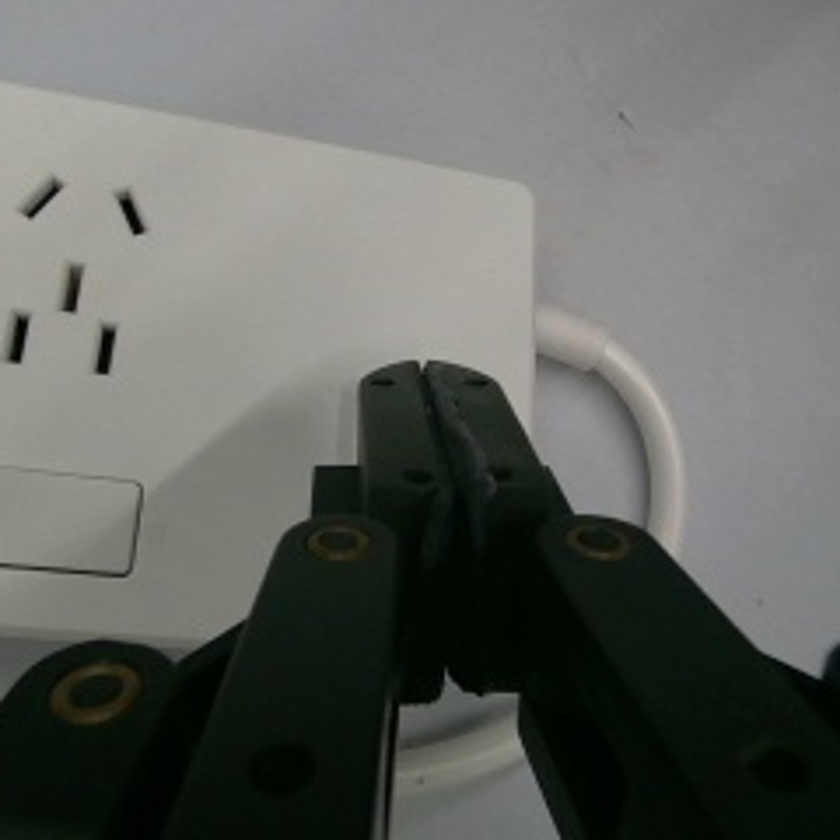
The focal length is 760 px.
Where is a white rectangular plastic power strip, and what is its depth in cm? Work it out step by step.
Pixel: (19, 309)
Edge pixels: (50, 632), (87, 101)
Size in the image = sqrt((87 - 50)^2 + (632 - 101)^2) = 532 px
Real size ≈ 8.4 cm
Depth = focal length * real size / size in the image = 760 * 8.4 / 532 = 12.0 cm
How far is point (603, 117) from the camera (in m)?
0.179
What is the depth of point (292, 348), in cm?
12.3
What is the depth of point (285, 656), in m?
0.059
